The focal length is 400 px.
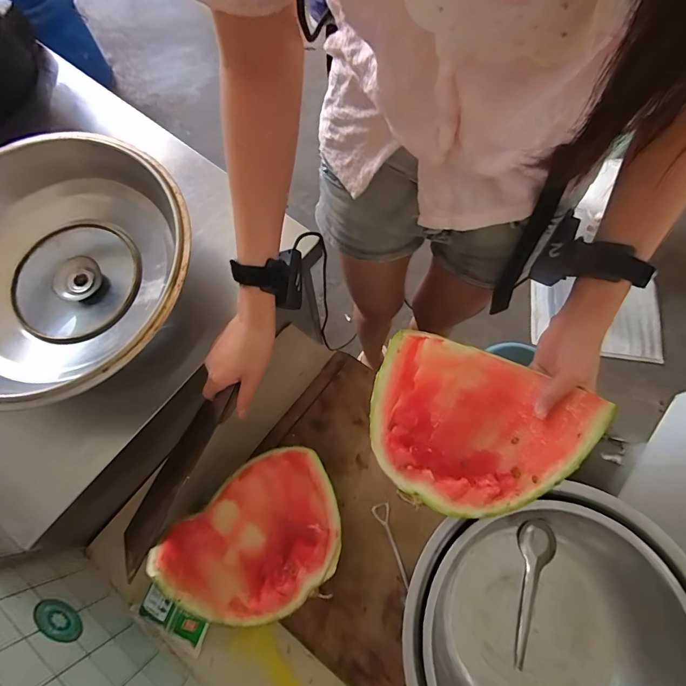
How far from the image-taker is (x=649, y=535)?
452 millimetres

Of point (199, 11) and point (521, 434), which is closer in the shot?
point (521, 434)

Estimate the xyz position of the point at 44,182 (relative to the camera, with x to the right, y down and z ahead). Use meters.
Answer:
(-0.405, -0.217, 0.542)

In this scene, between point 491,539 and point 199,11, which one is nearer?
point 491,539

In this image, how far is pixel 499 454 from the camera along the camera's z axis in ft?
1.37

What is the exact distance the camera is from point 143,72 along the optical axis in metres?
1.80

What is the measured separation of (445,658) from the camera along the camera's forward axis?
0.46 meters

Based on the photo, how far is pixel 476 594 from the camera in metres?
0.51

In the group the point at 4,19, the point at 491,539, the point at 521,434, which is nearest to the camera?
the point at 521,434

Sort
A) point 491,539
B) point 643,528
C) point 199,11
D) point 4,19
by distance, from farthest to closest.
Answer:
1. point 199,11
2. point 4,19
3. point 491,539
4. point 643,528

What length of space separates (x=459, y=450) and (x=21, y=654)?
1.553 feet

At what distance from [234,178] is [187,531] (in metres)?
0.39

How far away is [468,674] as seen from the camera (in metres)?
0.46

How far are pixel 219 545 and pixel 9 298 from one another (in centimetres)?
42.0

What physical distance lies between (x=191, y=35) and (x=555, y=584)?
2330mm

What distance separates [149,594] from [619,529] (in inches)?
22.77

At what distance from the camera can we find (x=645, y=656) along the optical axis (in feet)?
1.45

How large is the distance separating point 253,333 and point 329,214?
22.8 cm

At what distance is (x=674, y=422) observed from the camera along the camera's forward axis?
0.92m

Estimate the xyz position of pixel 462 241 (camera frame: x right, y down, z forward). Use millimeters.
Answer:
(155, -132, 519)

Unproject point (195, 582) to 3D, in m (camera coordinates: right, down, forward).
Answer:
(-0.157, 0.254, 0.424)

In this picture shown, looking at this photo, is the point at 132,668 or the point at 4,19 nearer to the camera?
the point at 132,668

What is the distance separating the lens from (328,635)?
500mm
